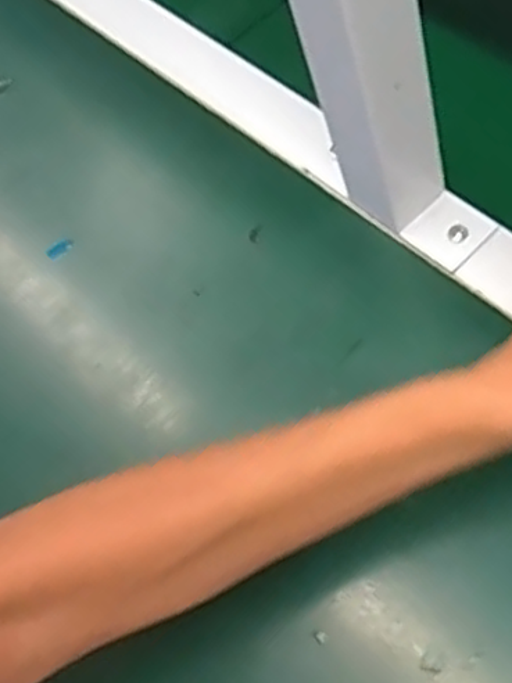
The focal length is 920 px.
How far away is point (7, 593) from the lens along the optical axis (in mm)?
347

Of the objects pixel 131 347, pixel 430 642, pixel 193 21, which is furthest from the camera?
pixel 193 21

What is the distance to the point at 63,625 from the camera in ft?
1.194

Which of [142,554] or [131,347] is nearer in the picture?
[142,554]

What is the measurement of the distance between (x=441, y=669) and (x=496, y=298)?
7.54 inches

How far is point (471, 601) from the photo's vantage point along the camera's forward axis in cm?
40.0

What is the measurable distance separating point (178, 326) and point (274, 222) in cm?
8.2

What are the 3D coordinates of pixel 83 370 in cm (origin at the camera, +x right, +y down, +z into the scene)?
(-9.2, 1.6, 51.5)

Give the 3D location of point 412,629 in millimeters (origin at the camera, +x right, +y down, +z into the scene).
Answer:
(70, 129, 401)

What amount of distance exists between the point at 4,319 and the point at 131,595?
0.227 m

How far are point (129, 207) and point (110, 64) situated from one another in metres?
0.130

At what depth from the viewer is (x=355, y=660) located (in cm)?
40.1

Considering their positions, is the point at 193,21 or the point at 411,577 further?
the point at 193,21

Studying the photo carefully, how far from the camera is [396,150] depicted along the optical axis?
45.3 centimetres

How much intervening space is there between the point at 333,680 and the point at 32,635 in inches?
5.13

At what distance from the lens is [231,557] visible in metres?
0.379

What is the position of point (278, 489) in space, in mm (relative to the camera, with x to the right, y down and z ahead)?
(9, 59, 366)

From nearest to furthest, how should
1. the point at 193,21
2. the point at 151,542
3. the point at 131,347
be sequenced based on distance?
the point at 151,542, the point at 131,347, the point at 193,21

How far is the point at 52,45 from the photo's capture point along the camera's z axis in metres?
0.667

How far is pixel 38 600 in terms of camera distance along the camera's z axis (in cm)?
35.2

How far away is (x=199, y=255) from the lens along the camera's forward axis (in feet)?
1.723

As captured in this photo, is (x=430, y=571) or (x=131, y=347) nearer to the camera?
(x=430, y=571)

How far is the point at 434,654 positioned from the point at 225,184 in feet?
0.945
